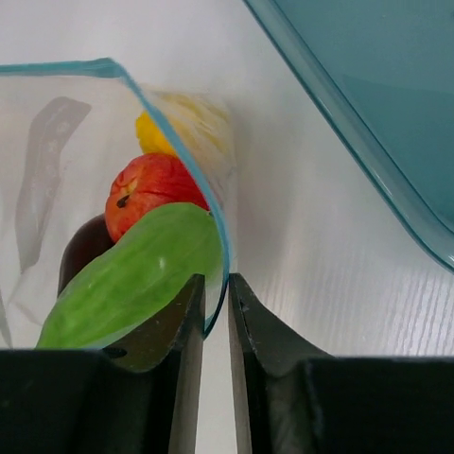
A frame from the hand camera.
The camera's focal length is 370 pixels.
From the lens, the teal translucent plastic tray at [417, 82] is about 26.2 centimeters away.
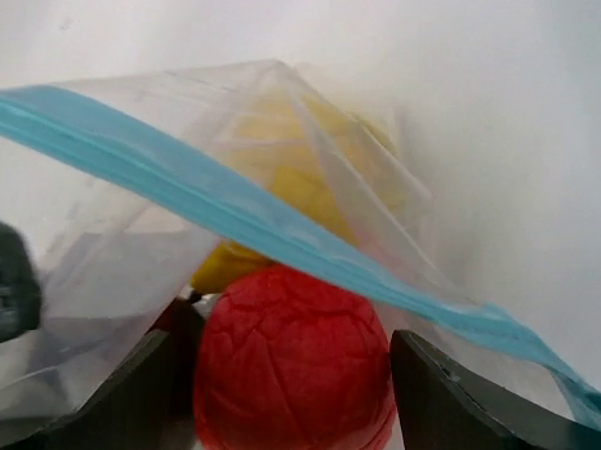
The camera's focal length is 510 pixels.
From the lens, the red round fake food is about 12.6 centimeters away.
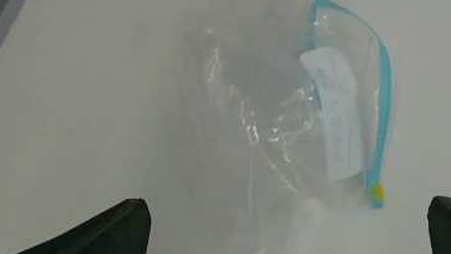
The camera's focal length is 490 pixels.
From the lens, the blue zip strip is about 51.3 centimeters away.
